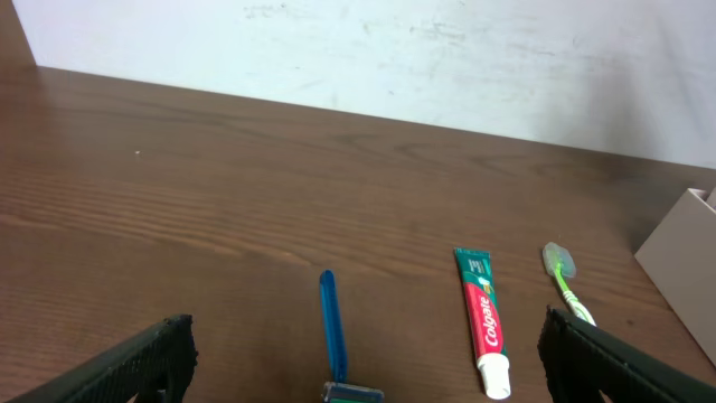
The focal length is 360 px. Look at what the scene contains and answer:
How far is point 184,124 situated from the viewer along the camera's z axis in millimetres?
493

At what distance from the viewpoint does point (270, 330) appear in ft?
0.870

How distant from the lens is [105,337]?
243 mm

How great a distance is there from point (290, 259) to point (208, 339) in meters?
0.095

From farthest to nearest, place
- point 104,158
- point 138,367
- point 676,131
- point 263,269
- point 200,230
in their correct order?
point 676,131
point 104,158
point 200,230
point 263,269
point 138,367

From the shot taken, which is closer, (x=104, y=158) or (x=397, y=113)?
(x=104, y=158)

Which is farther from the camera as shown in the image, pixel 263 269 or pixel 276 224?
pixel 276 224

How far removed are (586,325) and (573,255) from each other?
0.349 m

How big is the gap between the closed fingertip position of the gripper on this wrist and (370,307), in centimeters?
20.6

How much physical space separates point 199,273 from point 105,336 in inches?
2.94

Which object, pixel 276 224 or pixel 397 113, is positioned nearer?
pixel 276 224

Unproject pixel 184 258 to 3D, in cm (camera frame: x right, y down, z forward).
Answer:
(-15.1, 4.7, 30.8)

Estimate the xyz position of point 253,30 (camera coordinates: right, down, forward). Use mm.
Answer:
(-157, -250, 527)

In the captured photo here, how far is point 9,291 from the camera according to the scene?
10.27 inches

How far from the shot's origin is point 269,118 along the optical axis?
1.785 feet

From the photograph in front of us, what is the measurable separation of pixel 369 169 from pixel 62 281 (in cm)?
32.3

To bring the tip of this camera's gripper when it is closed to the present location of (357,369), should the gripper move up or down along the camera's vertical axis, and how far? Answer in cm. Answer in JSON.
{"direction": "down", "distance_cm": 8.2}

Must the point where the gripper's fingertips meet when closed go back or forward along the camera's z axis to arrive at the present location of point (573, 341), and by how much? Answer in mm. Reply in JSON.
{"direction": "back", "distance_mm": 18}

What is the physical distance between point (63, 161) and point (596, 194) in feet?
2.160

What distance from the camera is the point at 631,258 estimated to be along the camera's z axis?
393 millimetres

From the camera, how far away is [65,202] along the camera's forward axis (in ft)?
1.125

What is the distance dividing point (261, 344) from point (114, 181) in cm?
25.3

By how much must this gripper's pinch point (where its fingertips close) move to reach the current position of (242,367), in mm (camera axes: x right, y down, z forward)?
(-78, 76, 145)

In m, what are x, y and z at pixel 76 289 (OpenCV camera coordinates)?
(-0.214, 0.065, 0.270)

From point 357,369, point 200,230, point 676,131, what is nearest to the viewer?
point 357,369

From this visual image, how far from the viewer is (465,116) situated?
589 millimetres

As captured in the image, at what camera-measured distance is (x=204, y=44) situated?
54.3cm
